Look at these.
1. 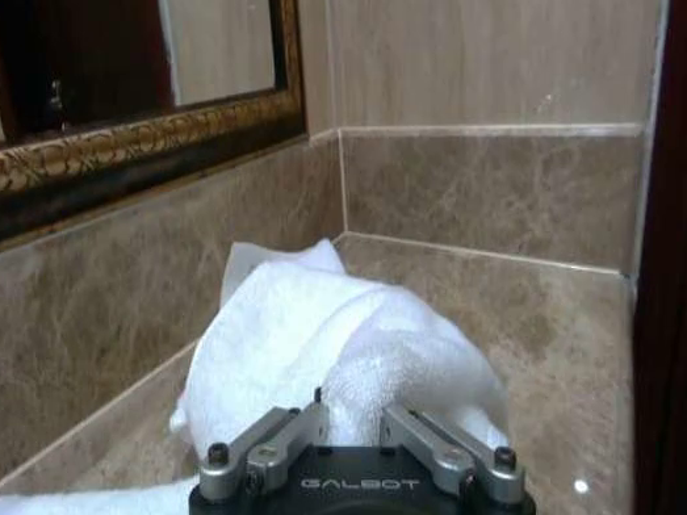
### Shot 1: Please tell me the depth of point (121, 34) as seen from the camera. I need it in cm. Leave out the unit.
83.7

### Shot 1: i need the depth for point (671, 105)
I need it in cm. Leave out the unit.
42.3

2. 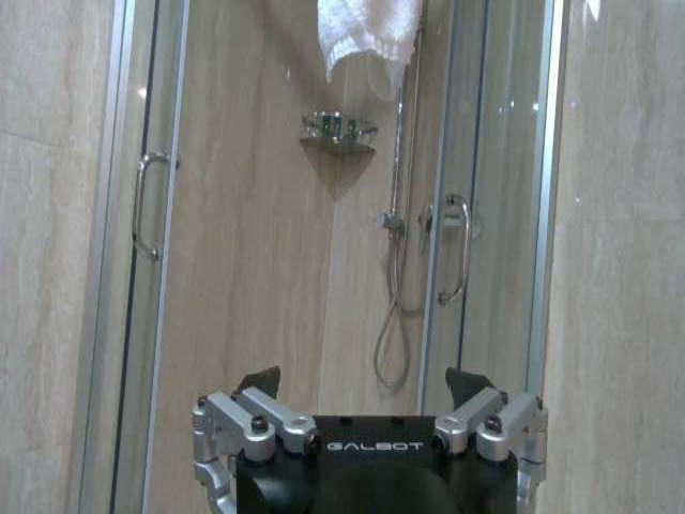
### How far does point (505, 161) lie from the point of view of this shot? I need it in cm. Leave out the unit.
82.6

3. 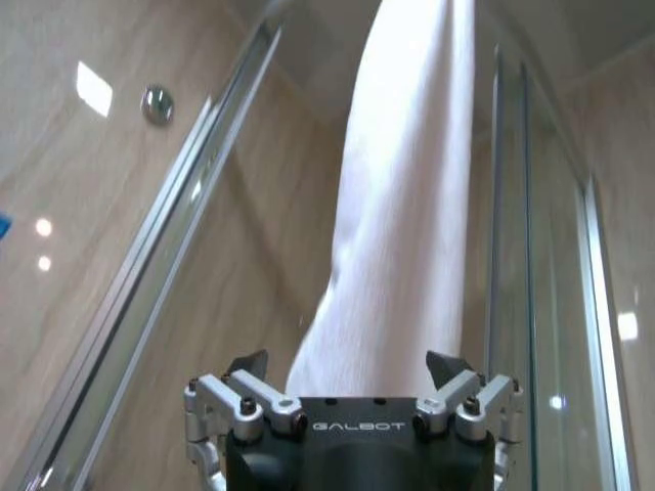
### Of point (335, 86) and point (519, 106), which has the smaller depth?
point (519, 106)

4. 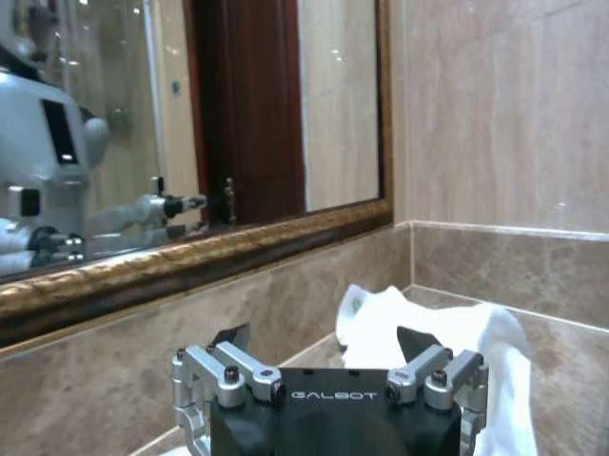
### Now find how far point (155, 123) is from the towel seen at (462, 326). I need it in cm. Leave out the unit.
186.3

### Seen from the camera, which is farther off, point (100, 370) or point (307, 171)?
point (307, 171)

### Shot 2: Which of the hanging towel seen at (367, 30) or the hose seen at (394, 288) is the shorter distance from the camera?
hanging towel

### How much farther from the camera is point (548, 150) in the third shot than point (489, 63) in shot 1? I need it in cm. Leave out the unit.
33.7

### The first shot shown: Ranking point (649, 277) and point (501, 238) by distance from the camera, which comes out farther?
point (501, 238)

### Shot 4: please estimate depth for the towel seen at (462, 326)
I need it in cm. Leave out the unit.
31.3

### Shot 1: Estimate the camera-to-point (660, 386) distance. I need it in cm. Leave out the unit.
48.4

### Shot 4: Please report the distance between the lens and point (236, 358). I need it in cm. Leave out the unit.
14.1

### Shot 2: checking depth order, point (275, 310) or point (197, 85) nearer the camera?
point (197, 85)

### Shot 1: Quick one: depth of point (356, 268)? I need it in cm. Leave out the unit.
55.7

